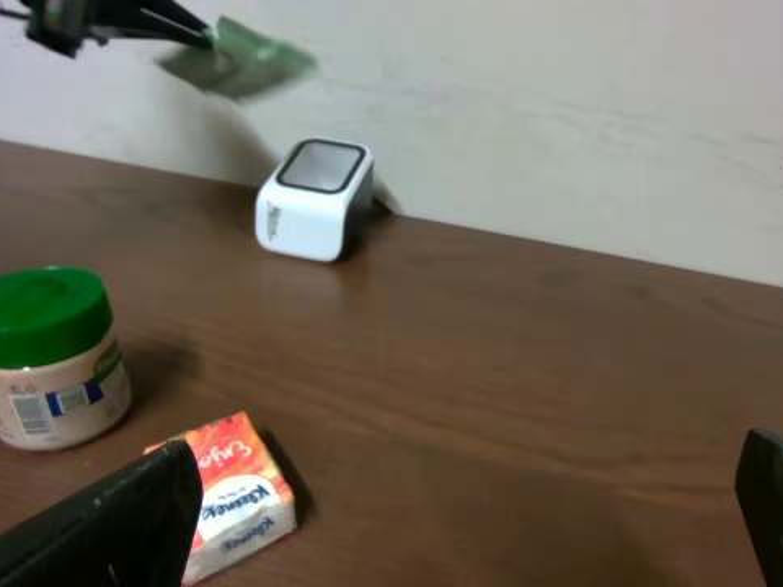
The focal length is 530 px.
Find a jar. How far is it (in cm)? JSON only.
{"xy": [39, 351], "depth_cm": 25.4}
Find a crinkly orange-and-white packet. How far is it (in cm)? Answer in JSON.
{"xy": [247, 516], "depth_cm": 23.6}
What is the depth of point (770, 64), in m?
0.491
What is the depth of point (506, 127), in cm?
56.9
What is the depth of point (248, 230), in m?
0.554
